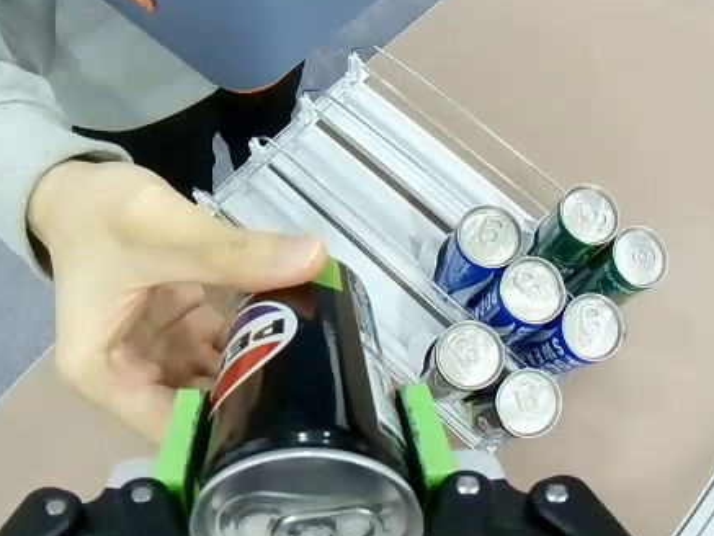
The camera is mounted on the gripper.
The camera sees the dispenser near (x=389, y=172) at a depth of 0.601 m.
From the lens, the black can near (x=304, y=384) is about 0.124 m away.
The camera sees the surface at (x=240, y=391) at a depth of 0.128 m.
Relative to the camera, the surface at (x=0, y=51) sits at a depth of 0.282 m.
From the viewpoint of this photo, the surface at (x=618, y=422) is 0.537 m away.
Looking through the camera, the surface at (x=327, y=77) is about 1.698 m away.
